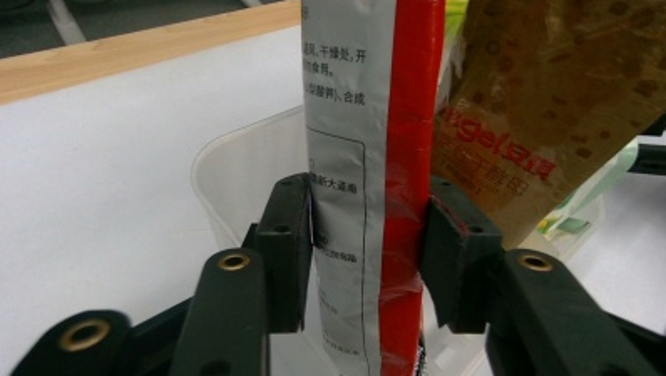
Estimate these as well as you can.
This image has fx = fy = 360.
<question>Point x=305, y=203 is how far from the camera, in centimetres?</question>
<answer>Its depth is about 9.1 cm.</answer>
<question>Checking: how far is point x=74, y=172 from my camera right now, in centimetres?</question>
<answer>About 23.9 cm from the camera.</answer>
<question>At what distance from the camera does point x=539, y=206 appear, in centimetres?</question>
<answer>16.8 cm or so.</answer>
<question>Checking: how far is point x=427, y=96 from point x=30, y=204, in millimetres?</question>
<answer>Estimated: 253 mm.</answer>
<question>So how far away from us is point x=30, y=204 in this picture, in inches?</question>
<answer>Maybe 8.7 in.</answer>
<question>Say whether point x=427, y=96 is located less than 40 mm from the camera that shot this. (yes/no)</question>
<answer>no</answer>
